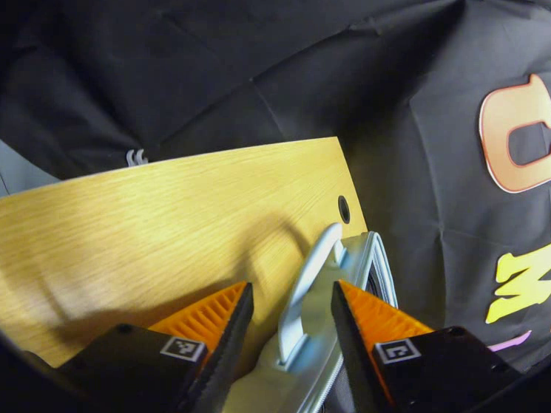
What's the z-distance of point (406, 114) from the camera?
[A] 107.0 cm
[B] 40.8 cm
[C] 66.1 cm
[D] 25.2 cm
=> [B] 40.8 cm
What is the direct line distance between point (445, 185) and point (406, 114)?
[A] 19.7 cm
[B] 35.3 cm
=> [A] 19.7 cm
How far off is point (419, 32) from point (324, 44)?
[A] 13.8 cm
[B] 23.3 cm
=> [B] 23.3 cm
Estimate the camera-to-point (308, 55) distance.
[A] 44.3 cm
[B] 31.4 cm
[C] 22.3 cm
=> [A] 44.3 cm
